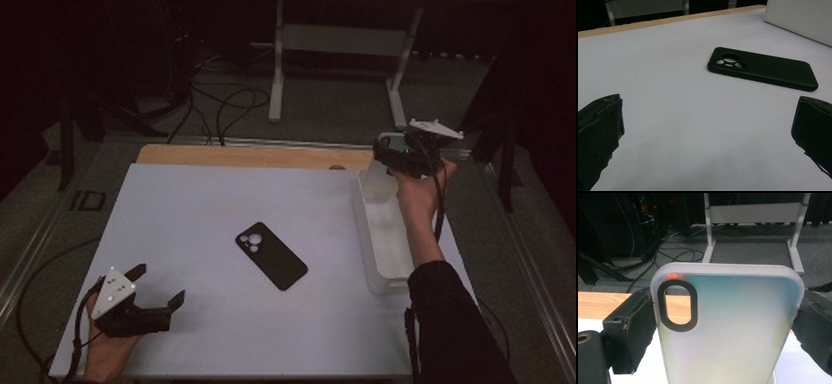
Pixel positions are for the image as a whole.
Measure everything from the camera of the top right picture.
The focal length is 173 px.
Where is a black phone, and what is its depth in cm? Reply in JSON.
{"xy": [763, 68], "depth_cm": 27.1}
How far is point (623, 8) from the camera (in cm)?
154.8
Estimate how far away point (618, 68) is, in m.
0.273
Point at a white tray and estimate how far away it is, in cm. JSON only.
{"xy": [816, 20], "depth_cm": 36.6}
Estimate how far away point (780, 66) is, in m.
0.278
